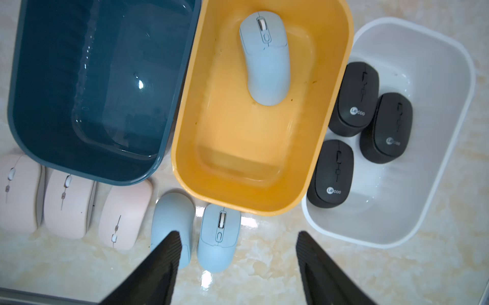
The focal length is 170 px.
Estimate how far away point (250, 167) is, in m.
0.257
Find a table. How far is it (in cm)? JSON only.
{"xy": [264, 277], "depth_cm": 28.6}
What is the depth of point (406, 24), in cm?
18.9
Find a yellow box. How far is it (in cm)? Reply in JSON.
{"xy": [182, 158], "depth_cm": 20.9}
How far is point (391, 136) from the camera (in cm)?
23.5
